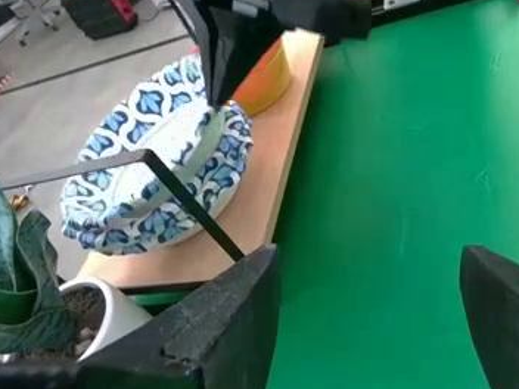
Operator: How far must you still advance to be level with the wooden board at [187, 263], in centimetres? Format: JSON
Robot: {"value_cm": 25.1}
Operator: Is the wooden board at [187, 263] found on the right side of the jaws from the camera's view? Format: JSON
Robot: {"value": false}
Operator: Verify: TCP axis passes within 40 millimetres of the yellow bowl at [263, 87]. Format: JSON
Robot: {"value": false}
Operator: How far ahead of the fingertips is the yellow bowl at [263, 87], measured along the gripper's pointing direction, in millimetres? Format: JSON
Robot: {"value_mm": 409}
